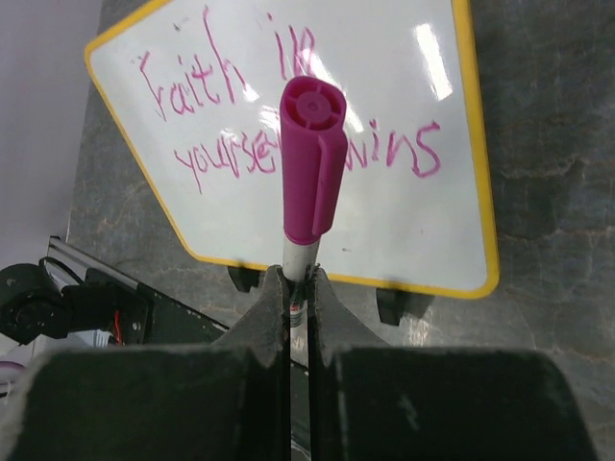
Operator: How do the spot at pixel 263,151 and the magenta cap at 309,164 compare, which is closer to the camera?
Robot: The magenta cap at 309,164
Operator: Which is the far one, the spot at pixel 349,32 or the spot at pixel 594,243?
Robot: The spot at pixel 594,243
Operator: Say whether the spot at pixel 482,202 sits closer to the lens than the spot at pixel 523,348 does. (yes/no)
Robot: Yes
